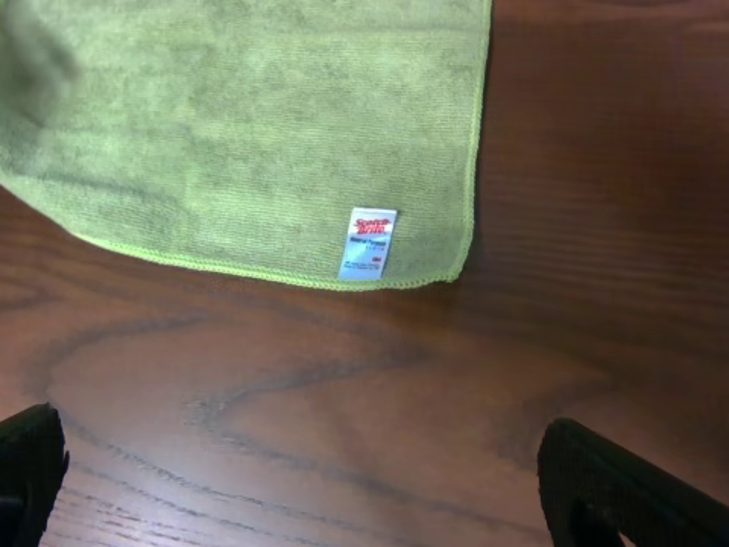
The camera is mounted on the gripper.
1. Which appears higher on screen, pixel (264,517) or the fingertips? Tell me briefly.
The fingertips are higher in the 2D image.
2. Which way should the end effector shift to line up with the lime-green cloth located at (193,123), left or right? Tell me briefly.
Going by the photo, left.
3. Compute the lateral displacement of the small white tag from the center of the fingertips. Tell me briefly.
3.5 centimeters right or so.
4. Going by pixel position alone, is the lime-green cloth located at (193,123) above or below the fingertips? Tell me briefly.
The lime-green cloth located at (193,123) appears above the fingertips in the photo.
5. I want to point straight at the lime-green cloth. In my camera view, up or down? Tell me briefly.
Up, in the image.
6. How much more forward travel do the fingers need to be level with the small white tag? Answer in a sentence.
That'd be 15.5 centimeters.
